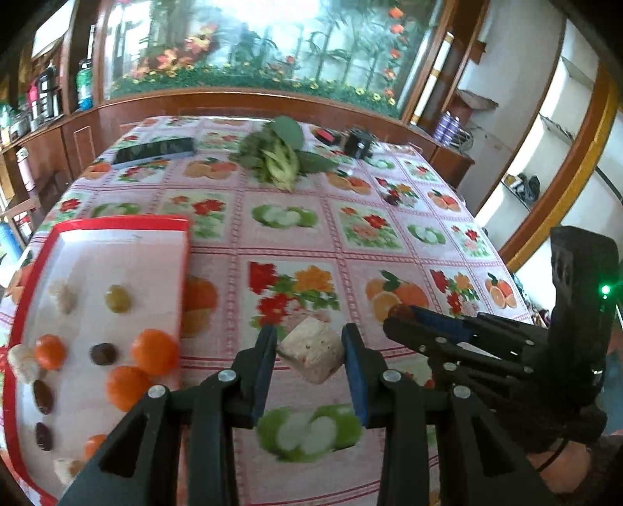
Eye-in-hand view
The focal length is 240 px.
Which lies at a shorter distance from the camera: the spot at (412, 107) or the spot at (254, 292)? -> spot at (254, 292)
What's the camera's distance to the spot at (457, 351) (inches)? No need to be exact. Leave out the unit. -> 4
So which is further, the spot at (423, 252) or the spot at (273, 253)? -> spot at (423, 252)
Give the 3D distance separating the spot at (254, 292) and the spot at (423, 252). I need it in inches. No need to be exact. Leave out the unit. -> 10
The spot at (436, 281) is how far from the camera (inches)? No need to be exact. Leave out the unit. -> 12
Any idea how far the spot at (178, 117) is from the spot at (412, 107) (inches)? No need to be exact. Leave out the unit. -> 52
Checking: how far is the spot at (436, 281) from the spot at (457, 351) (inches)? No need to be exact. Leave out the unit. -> 8
